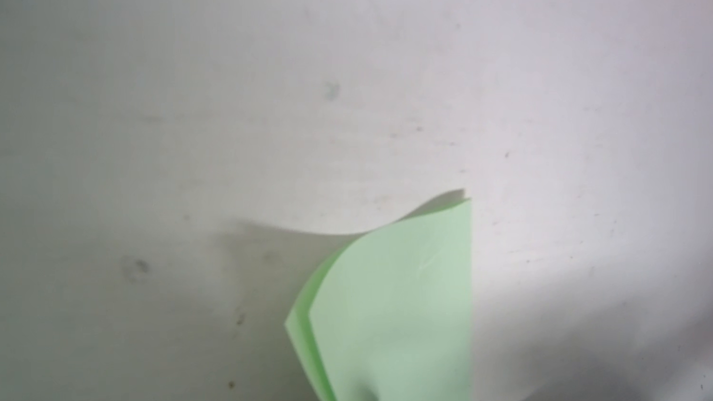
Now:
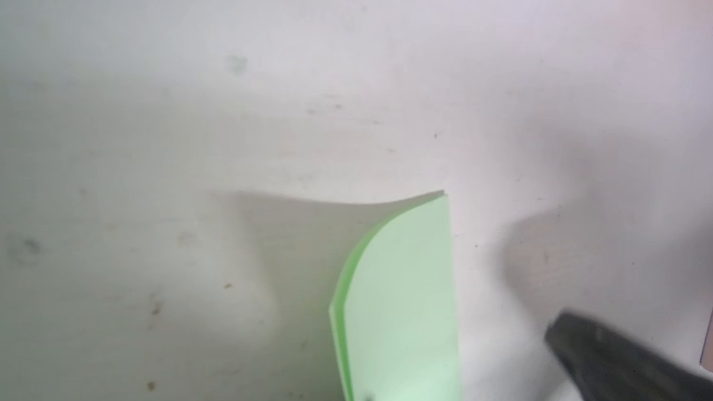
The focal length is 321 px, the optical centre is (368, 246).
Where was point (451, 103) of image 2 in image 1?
[527, 121]
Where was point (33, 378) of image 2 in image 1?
[135, 375]
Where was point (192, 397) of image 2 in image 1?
[261, 393]
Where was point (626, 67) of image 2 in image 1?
[711, 75]
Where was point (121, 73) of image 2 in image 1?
[224, 102]
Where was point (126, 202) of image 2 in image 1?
[220, 224]
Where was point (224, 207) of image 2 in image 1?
[305, 228]
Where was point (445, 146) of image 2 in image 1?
[515, 165]
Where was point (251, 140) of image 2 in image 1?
[336, 164]
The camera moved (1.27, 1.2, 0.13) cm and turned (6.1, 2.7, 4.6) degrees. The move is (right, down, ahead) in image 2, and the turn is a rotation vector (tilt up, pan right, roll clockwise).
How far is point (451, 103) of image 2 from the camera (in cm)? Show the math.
Match in image 1: (527, 121)
Lens distortion: small, but non-square pixels can throw off triangulation
Depth ≈ 8.7 cm
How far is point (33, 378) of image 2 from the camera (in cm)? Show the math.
Match in image 1: (135, 375)
Lens distortion: small, but non-square pixels can throw off triangulation
Depth ≈ 5.6 cm
